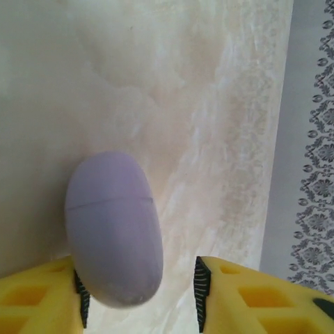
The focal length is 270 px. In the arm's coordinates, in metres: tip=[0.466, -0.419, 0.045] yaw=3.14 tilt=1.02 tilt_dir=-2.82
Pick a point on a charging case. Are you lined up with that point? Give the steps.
Charging case: at (114, 230)
Going straight down, the gripper lands at: (90, 250)
Error right in the picture ≈ -0.021 m (measured in the arm's xy plane; from this camera angle, the point appears right of the landing spot)
Error up in the picture ≈ 0.022 m
Picture right, in the arm's axes = (cos(yaw), sin(yaw)) = (cos(3.14), sin(3.14)) = (-1.000, 0.002)
Picture up, in the arm's axes = (-sin(yaw), cos(yaw)) = (-0.002, -1.000)
Move = error right × picture right + error up × picture up = -0.021 × (-1.000, 0.002) + 0.022 × (-0.002, -1.000) = (0.021, -0.022) m
Goal = tip + move = (0.466, -0.419) + (0.021, -0.022) = (0.487, -0.441) m
Distance to move = √(0.021² + (-0.022)²) = 0.030 m
Lined up (within 0.02 m)? 0.030 ≥ 0.02, so no
